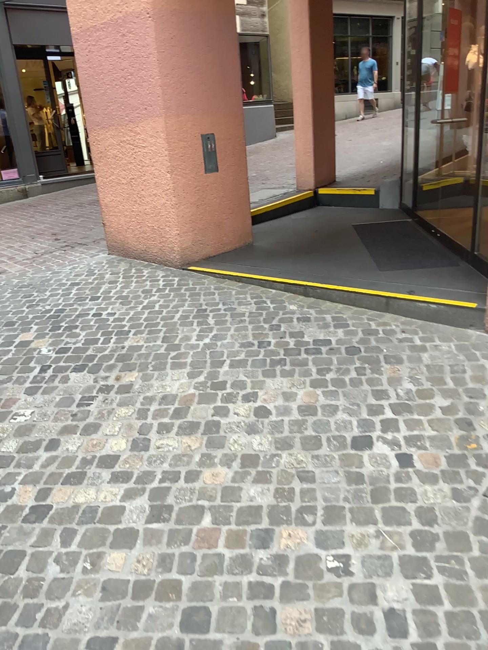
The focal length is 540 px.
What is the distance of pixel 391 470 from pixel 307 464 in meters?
0.33

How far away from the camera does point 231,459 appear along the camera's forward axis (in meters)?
2.25

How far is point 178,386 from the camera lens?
2.83 meters

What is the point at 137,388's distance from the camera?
9.32 ft

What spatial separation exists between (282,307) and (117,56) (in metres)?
2.38

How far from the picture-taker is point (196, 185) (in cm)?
445

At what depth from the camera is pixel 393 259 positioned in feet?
13.4

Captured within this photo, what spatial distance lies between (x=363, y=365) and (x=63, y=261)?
3162 millimetres

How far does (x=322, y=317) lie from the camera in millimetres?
3373

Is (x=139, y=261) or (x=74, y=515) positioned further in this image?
(x=139, y=261)

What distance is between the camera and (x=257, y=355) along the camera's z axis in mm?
3037

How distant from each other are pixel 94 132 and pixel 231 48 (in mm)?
1350

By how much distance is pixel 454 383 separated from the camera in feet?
8.52

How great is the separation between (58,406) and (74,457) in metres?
0.45

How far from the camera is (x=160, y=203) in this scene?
4383 millimetres

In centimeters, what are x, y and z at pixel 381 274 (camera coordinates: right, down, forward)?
(96, -30, 376)

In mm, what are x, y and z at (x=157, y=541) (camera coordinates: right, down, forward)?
(-300, 785, 1902)

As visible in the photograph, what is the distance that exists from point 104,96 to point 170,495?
3487mm

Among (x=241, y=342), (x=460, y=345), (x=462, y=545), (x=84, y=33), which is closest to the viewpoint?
(x=462, y=545)

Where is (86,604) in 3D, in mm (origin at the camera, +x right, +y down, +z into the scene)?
(-491, 900, 1697)

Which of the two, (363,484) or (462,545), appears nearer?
(462,545)

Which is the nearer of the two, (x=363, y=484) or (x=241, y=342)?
(x=363, y=484)

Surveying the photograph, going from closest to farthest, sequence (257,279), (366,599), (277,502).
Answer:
(366,599)
(277,502)
(257,279)
